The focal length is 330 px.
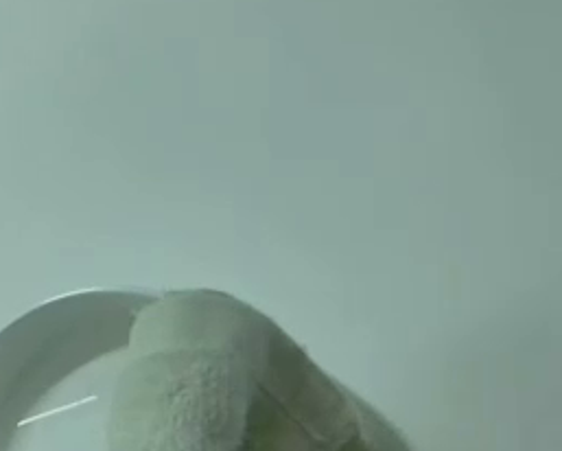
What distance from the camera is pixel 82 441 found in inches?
6.03

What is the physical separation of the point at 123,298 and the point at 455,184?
34.7 cm

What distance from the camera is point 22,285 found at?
29.9 centimetres

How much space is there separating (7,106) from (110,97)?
156 mm

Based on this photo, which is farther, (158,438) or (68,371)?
(68,371)

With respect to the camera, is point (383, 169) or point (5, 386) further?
point (383, 169)

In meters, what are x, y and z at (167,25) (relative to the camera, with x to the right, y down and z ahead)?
(-0.119, -0.249, 0.376)

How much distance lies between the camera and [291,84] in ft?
1.209

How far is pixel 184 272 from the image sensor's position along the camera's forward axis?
31.9 centimetres

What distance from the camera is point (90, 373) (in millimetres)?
171

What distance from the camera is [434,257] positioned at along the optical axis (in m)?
0.346

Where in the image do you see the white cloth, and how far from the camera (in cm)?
(178, 403), 7.9 cm

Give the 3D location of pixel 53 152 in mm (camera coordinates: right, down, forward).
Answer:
(-257, -101, 334)

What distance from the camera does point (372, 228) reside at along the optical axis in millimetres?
345

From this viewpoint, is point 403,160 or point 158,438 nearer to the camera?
point 158,438

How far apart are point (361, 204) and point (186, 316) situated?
10.91 inches

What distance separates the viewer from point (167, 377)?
83 mm

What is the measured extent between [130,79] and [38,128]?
0.129 metres
